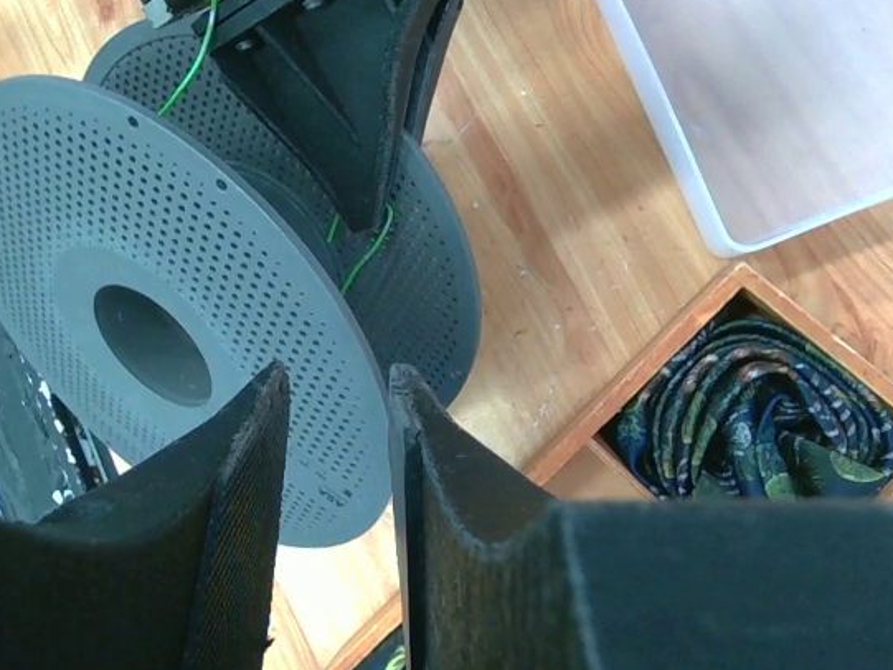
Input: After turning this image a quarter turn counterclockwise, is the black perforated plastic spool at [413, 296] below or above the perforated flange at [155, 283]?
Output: Above
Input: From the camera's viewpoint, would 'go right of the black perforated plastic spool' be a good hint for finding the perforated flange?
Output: No
